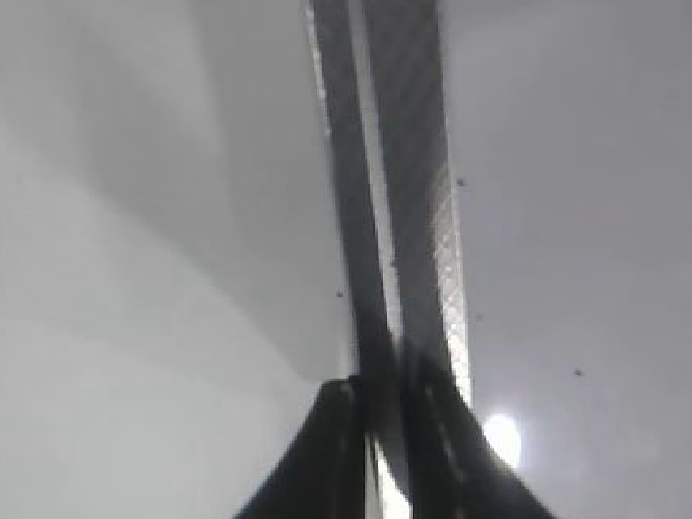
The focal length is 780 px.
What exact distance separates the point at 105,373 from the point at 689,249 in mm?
99

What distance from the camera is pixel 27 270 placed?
0.13 meters

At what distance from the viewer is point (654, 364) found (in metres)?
0.13

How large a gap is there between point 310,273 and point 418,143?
29mm

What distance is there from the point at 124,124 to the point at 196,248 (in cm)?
2.2

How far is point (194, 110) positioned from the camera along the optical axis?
0.12m

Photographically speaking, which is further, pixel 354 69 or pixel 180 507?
pixel 180 507

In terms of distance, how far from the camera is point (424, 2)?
0.346 ft

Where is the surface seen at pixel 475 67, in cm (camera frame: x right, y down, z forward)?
(1.9, -2.8, 11.1)

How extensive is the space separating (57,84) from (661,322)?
0.10 metres

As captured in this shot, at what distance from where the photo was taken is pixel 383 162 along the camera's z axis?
115mm

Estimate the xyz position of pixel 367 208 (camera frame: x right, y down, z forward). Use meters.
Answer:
(0.003, -0.008, 0.118)

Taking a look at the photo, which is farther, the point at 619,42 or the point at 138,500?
the point at 138,500

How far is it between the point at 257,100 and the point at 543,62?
42 mm

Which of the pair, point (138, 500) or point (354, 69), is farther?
point (138, 500)

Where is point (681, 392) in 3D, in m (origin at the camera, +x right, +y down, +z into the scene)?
(0.059, 0.023, 0.136)

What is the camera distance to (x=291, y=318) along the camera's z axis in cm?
13.0

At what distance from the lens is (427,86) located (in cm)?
11.0

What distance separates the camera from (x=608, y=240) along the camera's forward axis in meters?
0.12

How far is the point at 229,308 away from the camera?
0.13 m

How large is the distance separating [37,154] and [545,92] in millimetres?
76
